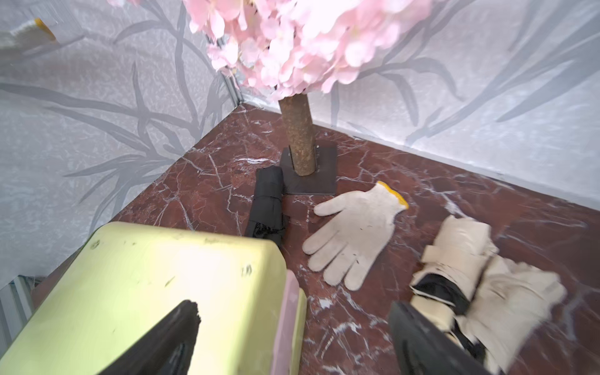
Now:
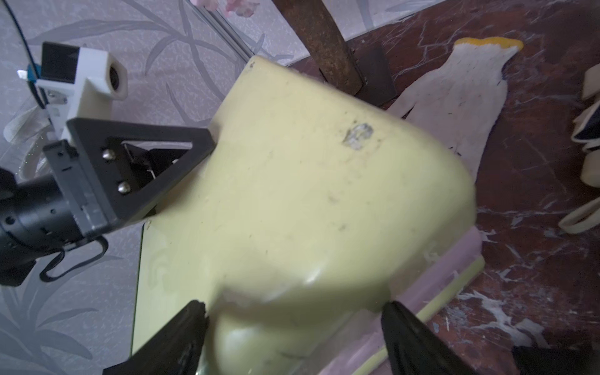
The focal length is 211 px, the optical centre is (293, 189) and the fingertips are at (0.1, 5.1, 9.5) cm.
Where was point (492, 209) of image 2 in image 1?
[364, 309]
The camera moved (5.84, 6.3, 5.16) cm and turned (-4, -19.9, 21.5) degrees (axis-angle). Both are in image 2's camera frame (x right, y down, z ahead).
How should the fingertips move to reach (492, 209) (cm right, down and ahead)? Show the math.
Same point in image 1: (364, 309)
Lens distortion: small, but non-square pixels can throw off triangulation
Estimated depth: about 22.5 cm
Right of the camera: about 21.4 cm
Down from the camera: about 2.0 cm
From the fingertips = (right, down, depth) - fingertips = (21.4, 2.0, 22.5) - (0.1, 5.1, 9.5) = (21.3, -3.1, 13.0) cm
Would the fingertips close on that exact spot? no
